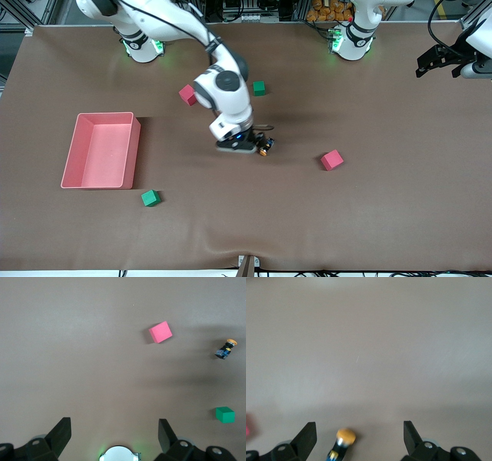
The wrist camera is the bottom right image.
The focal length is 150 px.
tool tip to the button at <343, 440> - 15.3 centimeters.
